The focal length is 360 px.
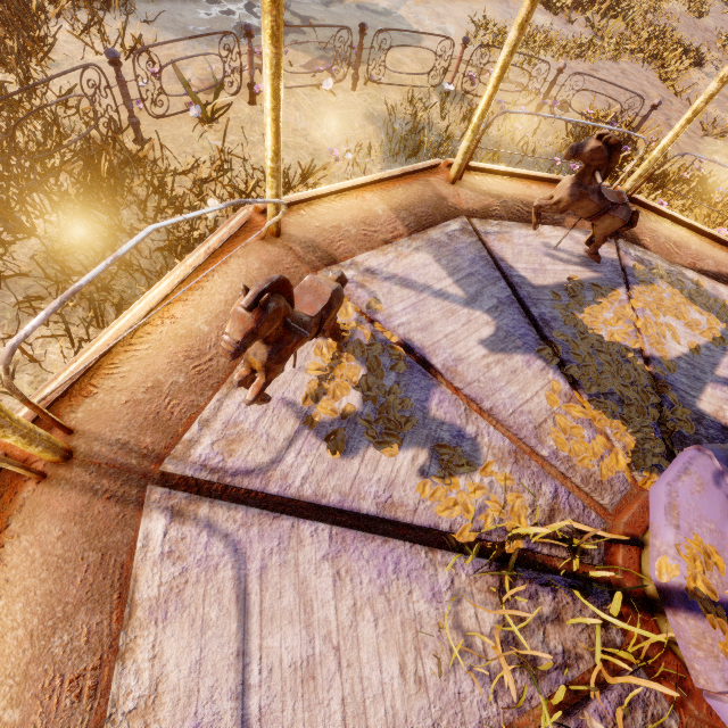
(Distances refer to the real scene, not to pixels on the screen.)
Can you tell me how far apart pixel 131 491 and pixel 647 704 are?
283cm

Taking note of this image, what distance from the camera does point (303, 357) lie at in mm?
2387

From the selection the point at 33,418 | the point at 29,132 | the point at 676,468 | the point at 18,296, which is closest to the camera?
the point at 33,418

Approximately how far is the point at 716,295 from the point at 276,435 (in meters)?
4.50

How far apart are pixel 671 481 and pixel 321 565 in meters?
1.88

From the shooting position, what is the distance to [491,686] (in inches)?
68.5

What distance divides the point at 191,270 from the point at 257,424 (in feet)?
3.63

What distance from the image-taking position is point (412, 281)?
2.94m

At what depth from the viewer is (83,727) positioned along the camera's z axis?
142 centimetres

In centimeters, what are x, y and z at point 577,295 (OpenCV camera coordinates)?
(191, -62, 327)

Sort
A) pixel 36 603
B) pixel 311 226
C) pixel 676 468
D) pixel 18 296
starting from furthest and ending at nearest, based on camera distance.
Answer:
pixel 18 296 > pixel 311 226 > pixel 676 468 > pixel 36 603

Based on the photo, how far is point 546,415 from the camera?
2586mm

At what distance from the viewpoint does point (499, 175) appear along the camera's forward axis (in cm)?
382

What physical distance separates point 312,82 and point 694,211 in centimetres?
743

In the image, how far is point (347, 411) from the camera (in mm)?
2279

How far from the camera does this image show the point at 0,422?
133 cm

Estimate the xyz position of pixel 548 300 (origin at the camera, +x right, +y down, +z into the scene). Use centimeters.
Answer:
(161, -55, 318)

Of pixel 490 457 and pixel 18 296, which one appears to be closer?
pixel 490 457

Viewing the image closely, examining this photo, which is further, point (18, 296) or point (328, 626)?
point (18, 296)

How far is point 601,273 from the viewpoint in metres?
3.48

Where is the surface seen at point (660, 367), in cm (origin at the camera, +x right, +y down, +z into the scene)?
(247, 3, 303)

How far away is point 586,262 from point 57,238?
5.58 m

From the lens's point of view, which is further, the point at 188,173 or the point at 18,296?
the point at 188,173
